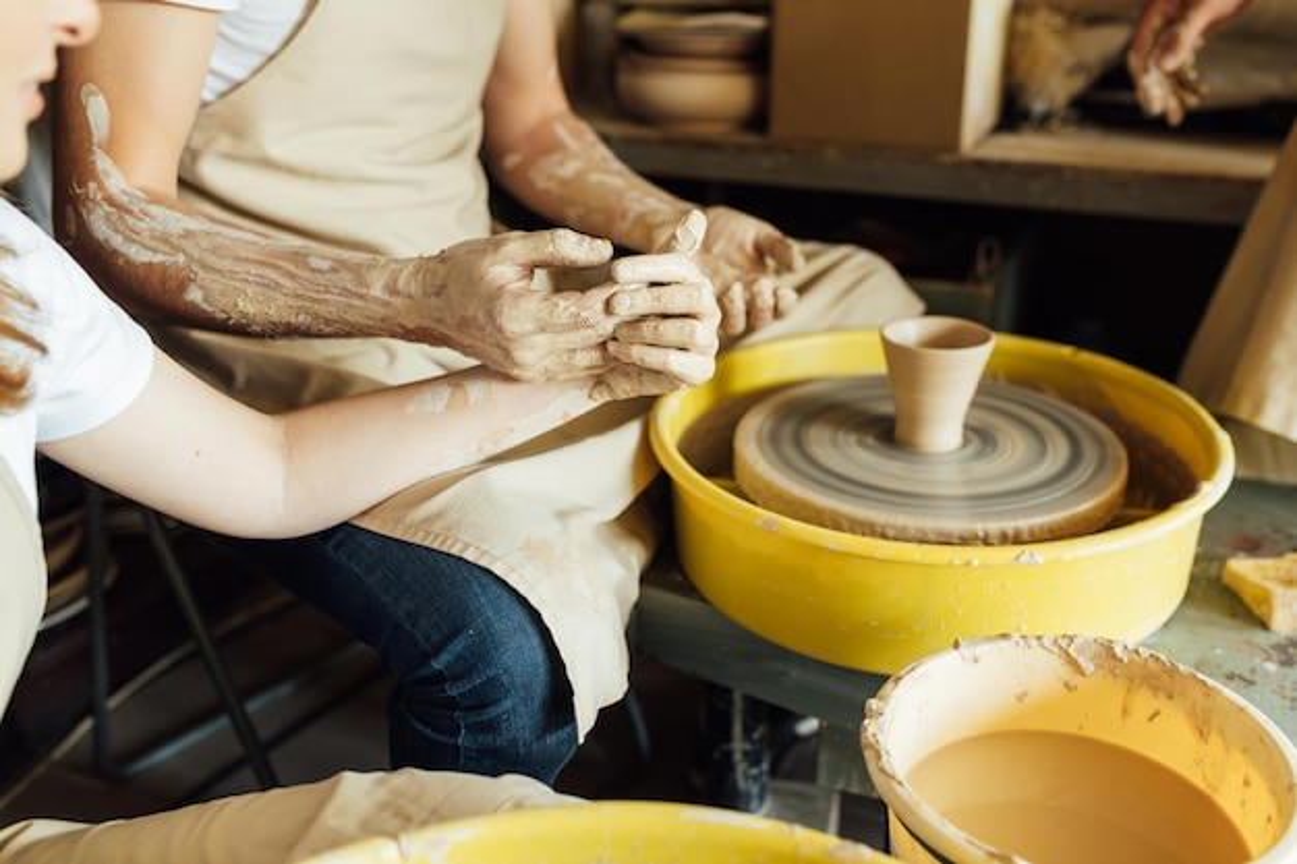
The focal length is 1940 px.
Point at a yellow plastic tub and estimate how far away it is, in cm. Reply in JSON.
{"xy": [941, 579], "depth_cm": 137.0}
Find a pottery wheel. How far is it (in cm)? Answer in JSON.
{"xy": [929, 492], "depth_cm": 150.3}
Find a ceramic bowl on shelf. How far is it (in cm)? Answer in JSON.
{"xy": [690, 92], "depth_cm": 242.6}
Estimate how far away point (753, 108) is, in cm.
245.7
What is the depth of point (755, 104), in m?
2.452
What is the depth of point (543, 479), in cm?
147.4
